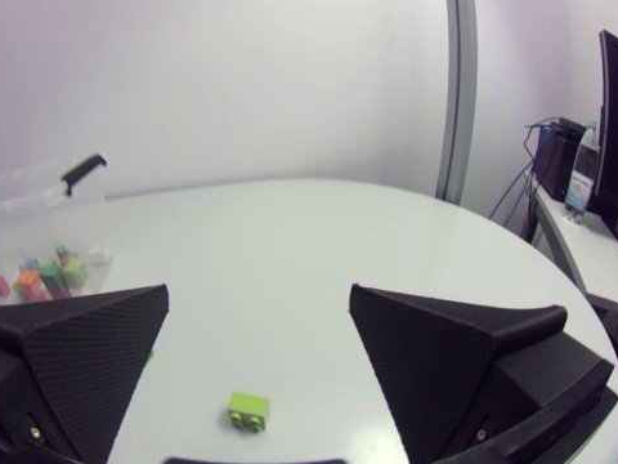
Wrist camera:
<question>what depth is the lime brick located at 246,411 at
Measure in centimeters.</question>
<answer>Roughly 20.1 cm.</answer>
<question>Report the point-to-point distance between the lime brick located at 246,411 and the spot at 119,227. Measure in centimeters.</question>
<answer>I get 47.7 cm.</answer>
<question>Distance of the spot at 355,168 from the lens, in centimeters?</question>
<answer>Roughly 82.5 cm.</answer>
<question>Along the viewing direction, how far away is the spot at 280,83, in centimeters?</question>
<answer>Its depth is about 64.5 cm.</answer>
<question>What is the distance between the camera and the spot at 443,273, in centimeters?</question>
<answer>Around 41.8 cm.</answer>
